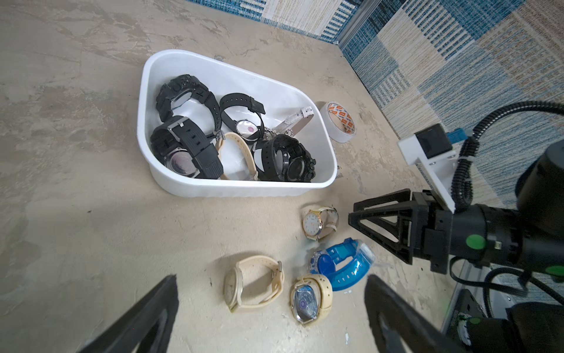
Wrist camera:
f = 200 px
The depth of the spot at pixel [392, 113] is 633 mm.
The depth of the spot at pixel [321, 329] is 234 mm.
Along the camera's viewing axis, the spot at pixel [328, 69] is 568 mm out.
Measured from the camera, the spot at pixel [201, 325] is 182 mm away.
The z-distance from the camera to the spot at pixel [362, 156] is 451 mm.
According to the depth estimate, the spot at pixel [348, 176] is 391 mm from the camera.
